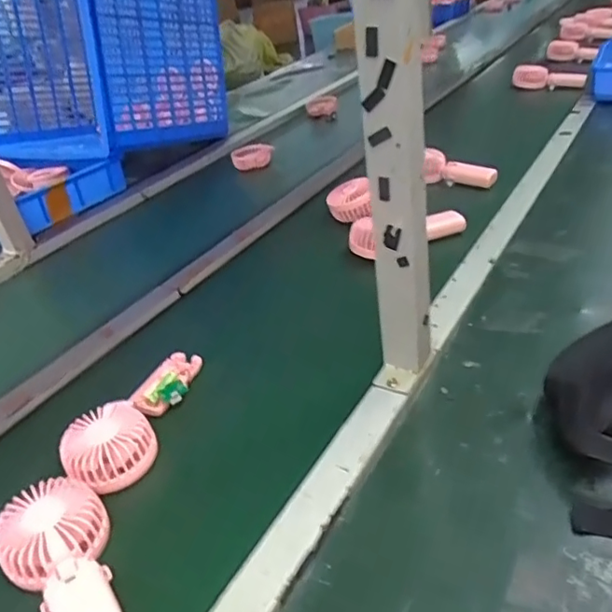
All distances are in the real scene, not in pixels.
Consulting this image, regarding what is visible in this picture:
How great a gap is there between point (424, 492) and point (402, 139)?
30.7 cm

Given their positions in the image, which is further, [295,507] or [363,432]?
[363,432]

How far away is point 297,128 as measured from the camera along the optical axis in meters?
1.585

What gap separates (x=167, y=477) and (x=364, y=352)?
0.892 ft

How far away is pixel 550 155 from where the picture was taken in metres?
1.090

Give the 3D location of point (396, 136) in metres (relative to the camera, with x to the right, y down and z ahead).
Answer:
(0.076, -0.141, 0.479)

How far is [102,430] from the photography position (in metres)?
0.571

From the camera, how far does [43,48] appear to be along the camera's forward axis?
139.2cm

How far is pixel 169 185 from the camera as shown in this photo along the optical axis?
1257mm

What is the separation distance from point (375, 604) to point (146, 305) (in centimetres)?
54.8

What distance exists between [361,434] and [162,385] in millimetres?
235

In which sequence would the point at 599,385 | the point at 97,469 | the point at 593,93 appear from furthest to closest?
1. the point at 593,93
2. the point at 97,469
3. the point at 599,385

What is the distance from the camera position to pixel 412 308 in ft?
1.906

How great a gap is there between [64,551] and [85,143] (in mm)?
1033

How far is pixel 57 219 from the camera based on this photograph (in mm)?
1094

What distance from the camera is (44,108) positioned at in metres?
1.449

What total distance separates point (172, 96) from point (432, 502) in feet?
3.630

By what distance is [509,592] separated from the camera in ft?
1.371

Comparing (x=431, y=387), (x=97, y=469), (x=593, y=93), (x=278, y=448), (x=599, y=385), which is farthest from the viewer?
(x=593, y=93)

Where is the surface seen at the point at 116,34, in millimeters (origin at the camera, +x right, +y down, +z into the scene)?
(-378, -539, 1140)

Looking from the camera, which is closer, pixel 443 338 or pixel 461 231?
pixel 443 338

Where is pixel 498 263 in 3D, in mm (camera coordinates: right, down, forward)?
(259, -57, 770)

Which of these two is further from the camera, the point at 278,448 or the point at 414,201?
the point at 278,448
